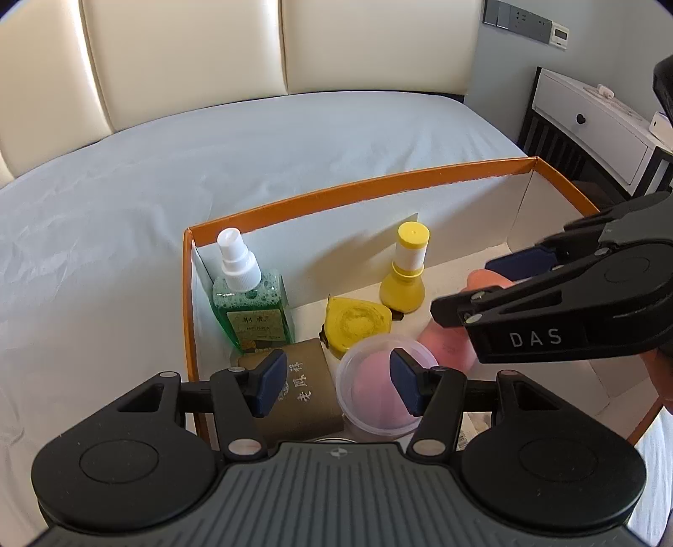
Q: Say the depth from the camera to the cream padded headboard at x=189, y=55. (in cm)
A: About 50 centimetres.
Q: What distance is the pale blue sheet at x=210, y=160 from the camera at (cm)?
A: About 45 centimetres.
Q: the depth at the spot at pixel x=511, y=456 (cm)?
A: About 5 centimetres.
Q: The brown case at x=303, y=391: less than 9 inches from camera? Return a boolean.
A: True
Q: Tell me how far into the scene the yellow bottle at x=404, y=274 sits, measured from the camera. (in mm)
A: About 227 millimetres.
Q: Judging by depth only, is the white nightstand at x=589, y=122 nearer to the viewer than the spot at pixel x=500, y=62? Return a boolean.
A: True
